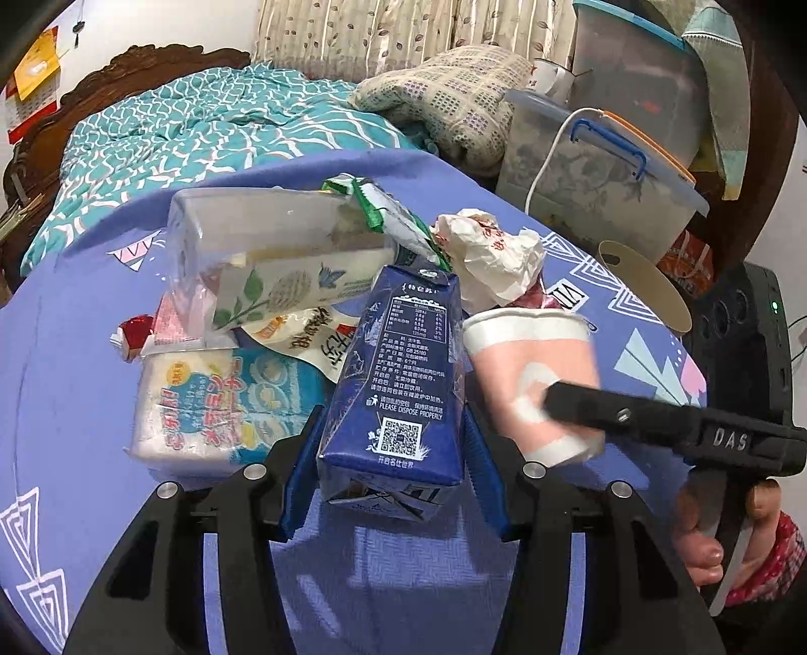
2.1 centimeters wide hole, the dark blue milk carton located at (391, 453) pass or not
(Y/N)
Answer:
N
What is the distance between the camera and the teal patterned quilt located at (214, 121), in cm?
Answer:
72.0 centimeters
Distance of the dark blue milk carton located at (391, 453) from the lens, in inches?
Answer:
3.4 inches
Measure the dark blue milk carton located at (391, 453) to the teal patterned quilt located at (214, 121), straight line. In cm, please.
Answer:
116.8 centimeters
